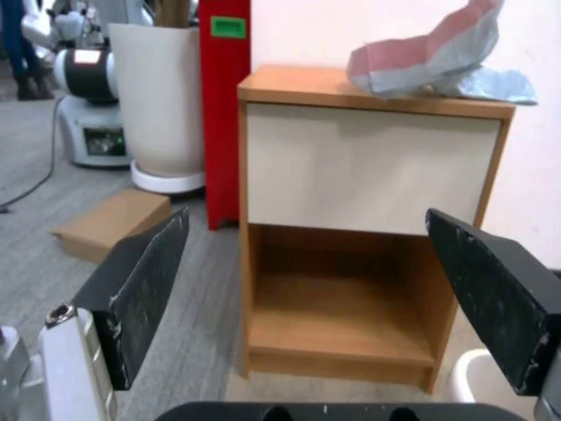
1. Given the spot at pixel (x=229, y=249) and the spot at pixel (x=278, y=52), return the one closer to the camera.
spot at pixel (x=278, y=52)
2. Given the spot at pixel (x=310, y=200) and the spot at pixel (x=248, y=337), return the one closer to the camera.
spot at pixel (x=310, y=200)
3. Given the spot at pixel (x=508, y=311) and the spot at pixel (x=530, y=192), return the one closer to the camera.
spot at pixel (x=508, y=311)
4. What's the range from the camera to the spot at pixel (x=474, y=202)? Answer in cm.
43.5
5. From the spot at pixel (x=474, y=202), how far is the spot at pixel (x=530, y=192)? Answer in cm.
48.2
